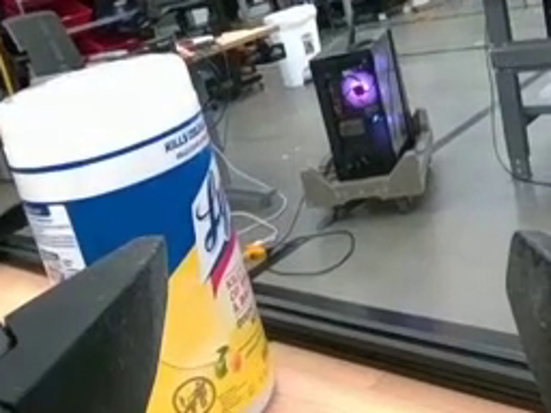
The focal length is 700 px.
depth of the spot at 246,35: 330.4 centimetres
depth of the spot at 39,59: 291.5 centimetres
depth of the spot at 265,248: 265.3 centimetres
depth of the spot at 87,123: 33.3 centimetres
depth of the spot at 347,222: 270.3 centimetres
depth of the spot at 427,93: 383.9 centimetres
